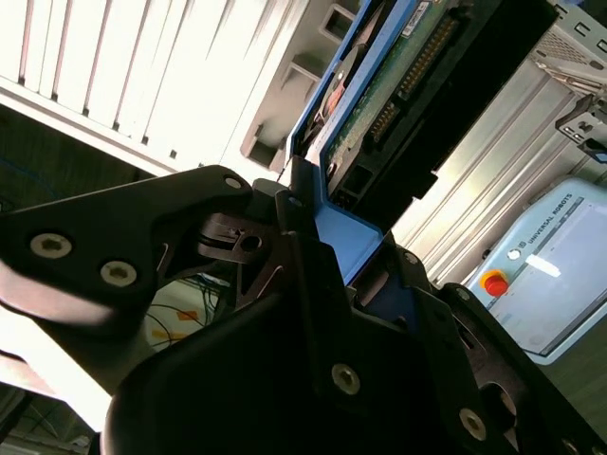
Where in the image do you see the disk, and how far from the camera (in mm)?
[379,104], 120 mm

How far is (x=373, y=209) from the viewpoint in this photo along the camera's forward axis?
0.127 metres

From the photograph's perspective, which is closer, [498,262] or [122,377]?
[122,377]

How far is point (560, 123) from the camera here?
342mm

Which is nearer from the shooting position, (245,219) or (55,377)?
(55,377)

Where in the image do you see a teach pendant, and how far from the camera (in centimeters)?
[559, 264], 53.2 centimeters

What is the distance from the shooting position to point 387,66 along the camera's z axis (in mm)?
130

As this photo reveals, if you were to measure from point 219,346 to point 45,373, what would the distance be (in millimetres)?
35

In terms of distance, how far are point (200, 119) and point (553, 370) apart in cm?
221.4

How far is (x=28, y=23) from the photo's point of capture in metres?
0.428

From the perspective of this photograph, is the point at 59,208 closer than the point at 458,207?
Yes

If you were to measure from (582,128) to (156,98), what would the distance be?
45.9cm

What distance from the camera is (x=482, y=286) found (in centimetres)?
54.5

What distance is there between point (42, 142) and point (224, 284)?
0.849 m

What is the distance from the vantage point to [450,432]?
6.7 centimetres

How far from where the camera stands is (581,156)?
1.572 feet

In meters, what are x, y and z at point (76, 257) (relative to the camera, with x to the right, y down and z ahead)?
(-0.041, 0.006, 0.068)

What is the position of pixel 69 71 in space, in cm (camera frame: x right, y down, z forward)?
(-28.5, -18.8, 45.4)

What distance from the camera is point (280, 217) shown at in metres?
0.108
